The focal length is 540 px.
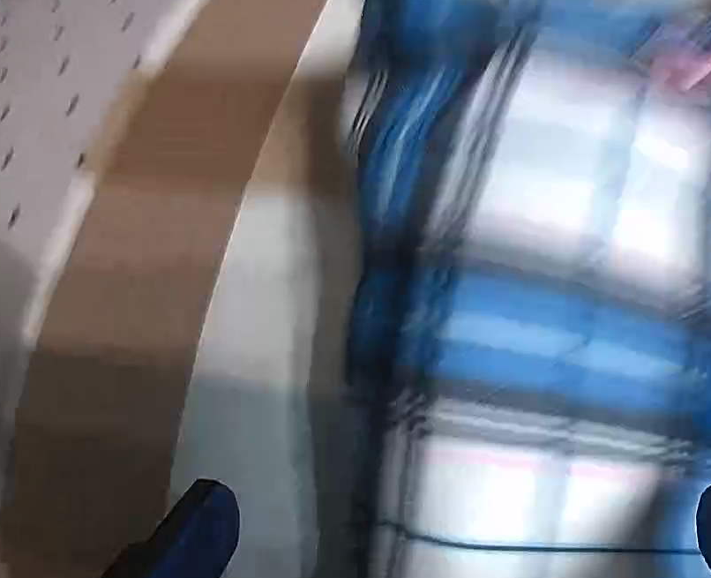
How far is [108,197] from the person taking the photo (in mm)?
172

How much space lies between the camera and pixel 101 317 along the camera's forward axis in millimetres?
151

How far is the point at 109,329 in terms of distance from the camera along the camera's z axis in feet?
0.490

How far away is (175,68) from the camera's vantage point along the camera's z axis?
202 millimetres

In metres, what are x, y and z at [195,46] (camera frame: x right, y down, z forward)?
(-0.071, -0.102, 0.208)

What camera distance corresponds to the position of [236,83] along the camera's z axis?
0.641 feet

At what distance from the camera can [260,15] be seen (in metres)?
0.215

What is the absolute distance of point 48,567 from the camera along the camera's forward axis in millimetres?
118

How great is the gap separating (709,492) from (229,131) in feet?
0.585

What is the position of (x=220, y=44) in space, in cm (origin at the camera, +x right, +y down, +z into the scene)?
(-6.0, -10.1, 20.7)

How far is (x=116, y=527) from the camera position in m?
0.124

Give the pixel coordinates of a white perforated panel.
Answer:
[9,101]
